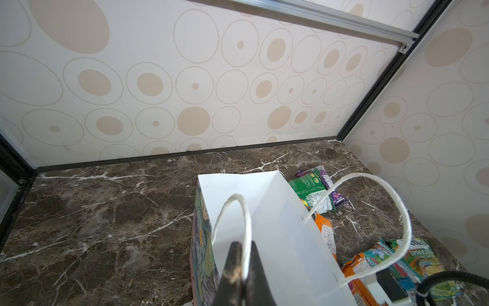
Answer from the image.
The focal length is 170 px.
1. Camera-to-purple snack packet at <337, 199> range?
54.8 cm
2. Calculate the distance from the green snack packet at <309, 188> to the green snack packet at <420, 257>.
33.0 cm
